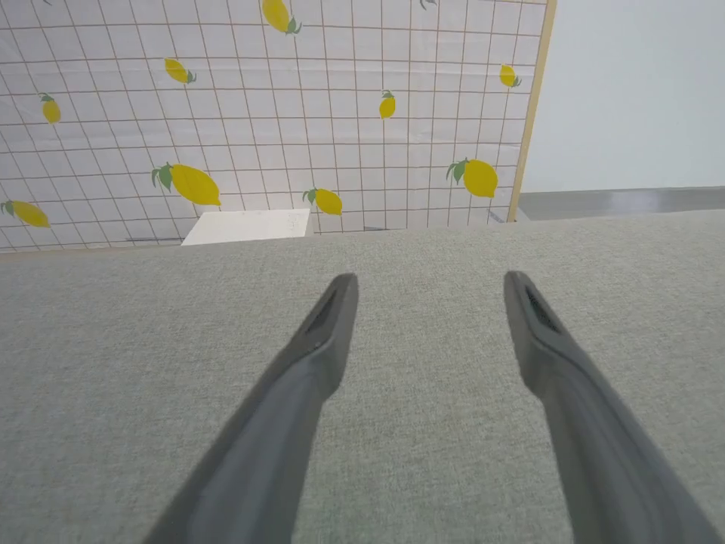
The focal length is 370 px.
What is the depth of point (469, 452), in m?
0.153
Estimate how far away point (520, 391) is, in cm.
17.9
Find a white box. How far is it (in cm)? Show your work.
Location: (248, 225)
Edge pixels: (191, 229), (309, 220)
Apparent span = √((309 - 191)² + (229 - 220)²) = 118 px
Real span ≈ 23.0 cm
Distance = focal length · real span / apparent span = 370 · 23.0 / 118 = 72.1 cm
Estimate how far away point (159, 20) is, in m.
0.577
